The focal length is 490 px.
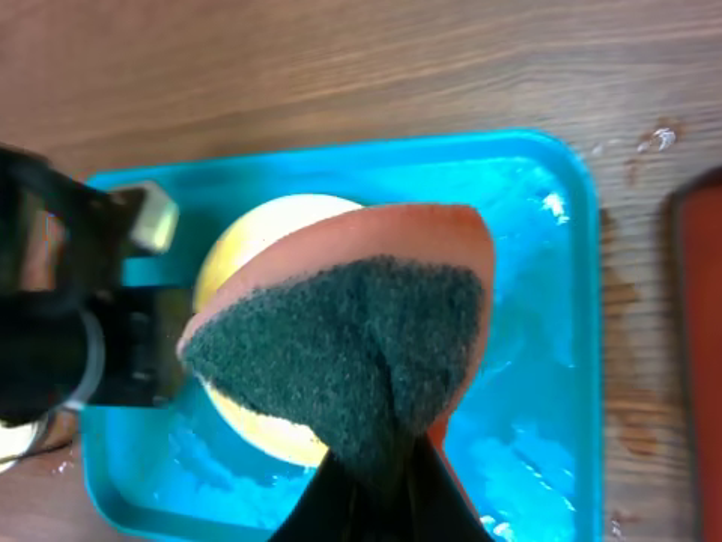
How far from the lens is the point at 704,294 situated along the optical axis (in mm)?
269

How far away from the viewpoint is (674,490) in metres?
0.284

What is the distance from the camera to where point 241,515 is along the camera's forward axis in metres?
0.392

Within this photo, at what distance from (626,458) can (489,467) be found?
0.276ft

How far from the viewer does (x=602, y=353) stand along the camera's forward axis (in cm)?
29.3

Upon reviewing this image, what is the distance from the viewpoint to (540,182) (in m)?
0.298

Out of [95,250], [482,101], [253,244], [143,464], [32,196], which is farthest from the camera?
[143,464]

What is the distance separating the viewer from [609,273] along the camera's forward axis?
289mm

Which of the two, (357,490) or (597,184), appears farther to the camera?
(597,184)

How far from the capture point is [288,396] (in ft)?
0.252

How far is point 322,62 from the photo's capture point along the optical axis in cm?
34.6

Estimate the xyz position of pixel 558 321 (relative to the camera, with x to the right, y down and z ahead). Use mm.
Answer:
(123, 31, 299)

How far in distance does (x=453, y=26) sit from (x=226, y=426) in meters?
0.337

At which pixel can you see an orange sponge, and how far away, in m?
[355,347], 0.074 m

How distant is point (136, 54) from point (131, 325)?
0.249 meters

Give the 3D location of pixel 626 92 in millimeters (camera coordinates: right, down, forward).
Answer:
(157, -105, 280)

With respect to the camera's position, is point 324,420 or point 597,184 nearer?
point 324,420

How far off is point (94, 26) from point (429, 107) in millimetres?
302
